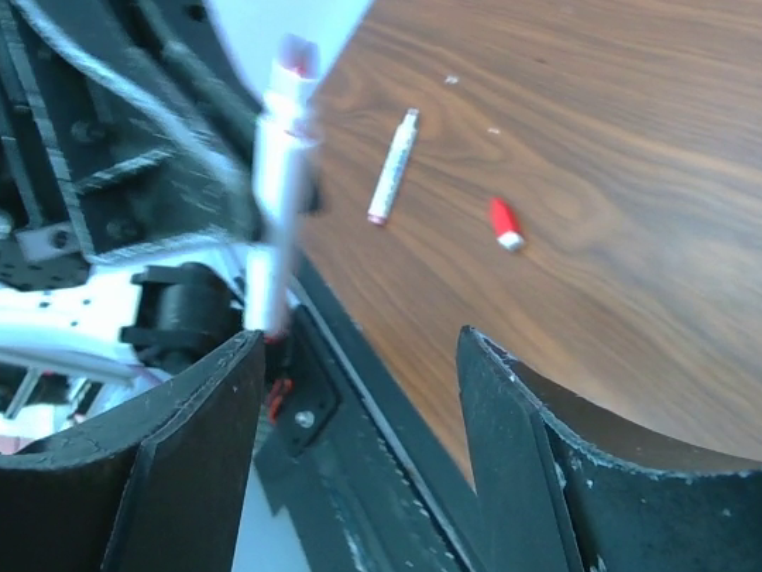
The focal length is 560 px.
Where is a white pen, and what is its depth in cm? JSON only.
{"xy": [287, 141], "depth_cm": 10.4}
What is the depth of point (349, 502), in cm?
41.0
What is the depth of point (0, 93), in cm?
16.4
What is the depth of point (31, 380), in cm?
134.4
